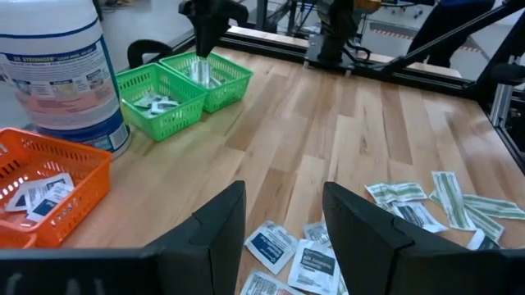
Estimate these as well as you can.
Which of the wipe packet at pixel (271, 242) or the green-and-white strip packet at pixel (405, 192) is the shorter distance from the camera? wipe packet
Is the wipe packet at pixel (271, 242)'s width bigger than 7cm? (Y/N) N
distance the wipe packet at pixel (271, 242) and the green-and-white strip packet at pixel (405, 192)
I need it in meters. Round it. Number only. 0.22
